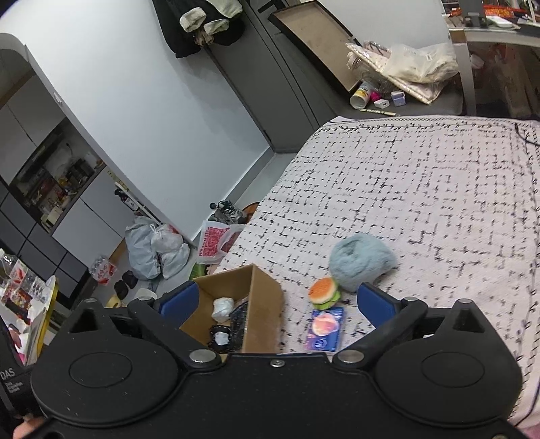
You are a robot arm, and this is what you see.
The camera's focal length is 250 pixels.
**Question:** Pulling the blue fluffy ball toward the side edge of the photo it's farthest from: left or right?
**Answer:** left

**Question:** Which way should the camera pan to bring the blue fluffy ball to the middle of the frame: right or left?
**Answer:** right

